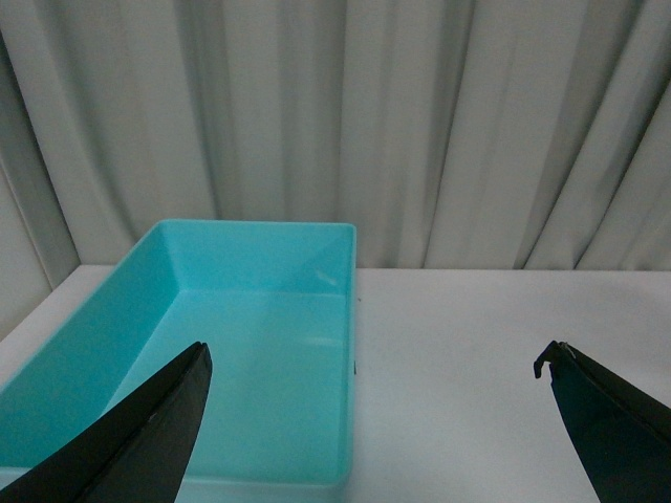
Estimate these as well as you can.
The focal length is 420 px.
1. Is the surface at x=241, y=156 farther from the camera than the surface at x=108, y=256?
No
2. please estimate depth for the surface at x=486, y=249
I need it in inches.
23.0 in from the camera.
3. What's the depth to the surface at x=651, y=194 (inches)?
Maybe 20.5 in.
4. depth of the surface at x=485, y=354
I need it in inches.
Depth: 18.3 in.
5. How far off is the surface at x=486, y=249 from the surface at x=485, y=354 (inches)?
My estimate is 6.9 in.
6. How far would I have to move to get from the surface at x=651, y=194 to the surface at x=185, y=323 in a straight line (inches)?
Around 23.5 in.
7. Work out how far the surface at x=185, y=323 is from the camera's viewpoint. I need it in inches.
Around 19.5 in.
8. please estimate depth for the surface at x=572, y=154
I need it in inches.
Approximately 20.0 in.
